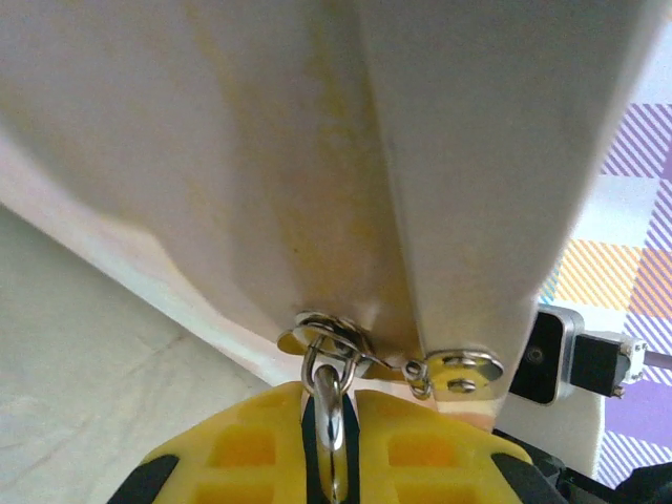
the surface at column 374, row 340 → the surface at column 82, row 355 length (inches): 3.0
the surface at column 90, row 276 camera depth (inches): 4.0
the surface at column 628, row 466 camera range (inches): 22.6
the surface at column 636, row 356 range from camera (inches): 7.2
